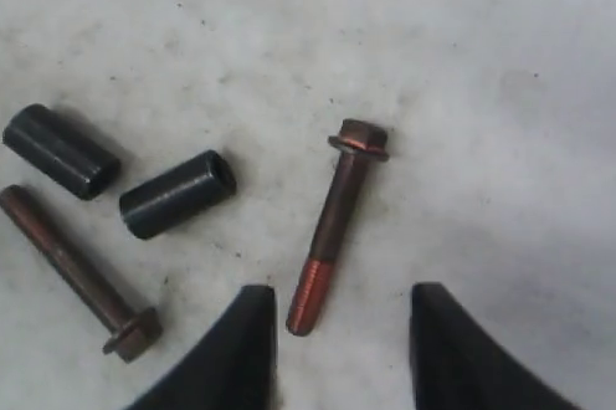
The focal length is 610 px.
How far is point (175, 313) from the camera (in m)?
0.212
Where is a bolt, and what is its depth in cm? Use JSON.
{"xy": [134, 329], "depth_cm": 20.1}
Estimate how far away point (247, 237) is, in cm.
20.8
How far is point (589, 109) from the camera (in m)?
0.193
